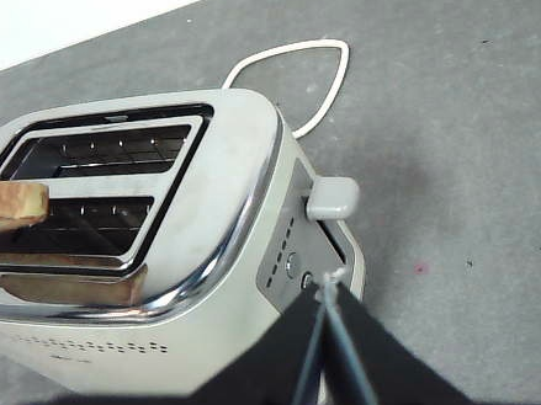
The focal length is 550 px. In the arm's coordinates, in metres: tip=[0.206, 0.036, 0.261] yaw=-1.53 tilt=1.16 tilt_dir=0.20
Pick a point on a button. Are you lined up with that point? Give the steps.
Button: pixel (292, 265)
Spot straight below the gripper: below the picture
Offset right in the picture ≈ -0.068 m
Offset up in the picture ≈ 0.104 m
Picture right, in the arm's axes = (cos(yaw), sin(yaw)) = (cos(-1.53), sin(-1.53)) = (0.041, -0.999)
Picture up, in the arm's axes = (-sin(yaw), cos(yaw)) = (0.999, 0.041)
Move = offset right × picture right + offset up × picture up = -0.068 × (0.041, -0.999) + 0.104 × (0.999, 0.041) = (0.101, 0.072) m
New position = tip + move = (0.206, 0.036) + (0.101, 0.072) = (0.307, 0.108) m
Length of the move = √(0.101² + 0.072²) = 0.124 m
Lined up (within 0.02 m)? 0.124 ≥ 0.02, so no
